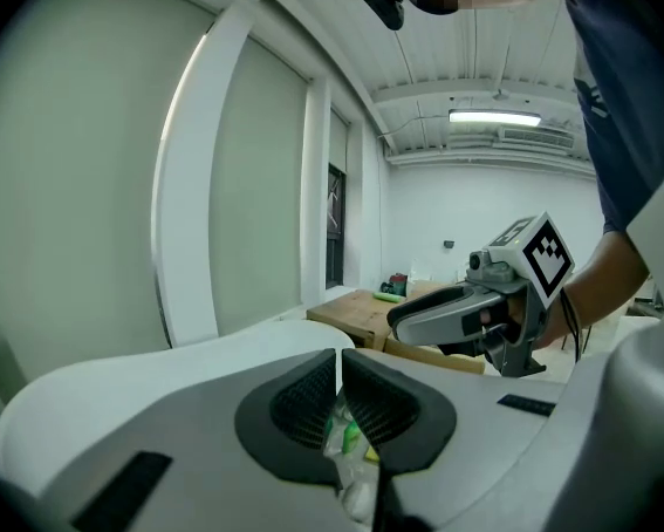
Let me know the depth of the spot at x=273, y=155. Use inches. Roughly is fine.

The estimated depth of the spot at x=273, y=155 from the camera is 40 inches.

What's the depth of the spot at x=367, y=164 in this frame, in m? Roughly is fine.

The camera sees the spot at x=367, y=164 at a depth of 1.91 metres.

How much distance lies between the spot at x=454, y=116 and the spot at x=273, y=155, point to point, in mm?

A string stretched from the spot at x=454, y=116 to the spot at x=273, y=155 would measure 1947 millimetres.

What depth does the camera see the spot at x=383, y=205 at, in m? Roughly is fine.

Seen from the camera, the spot at x=383, y=205 lies at a depth of 2.55 metres.

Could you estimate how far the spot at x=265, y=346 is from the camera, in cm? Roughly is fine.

The spot at x=265, y=346 appears at a camera distance of 89 centimetres.

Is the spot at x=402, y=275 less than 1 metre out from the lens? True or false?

False

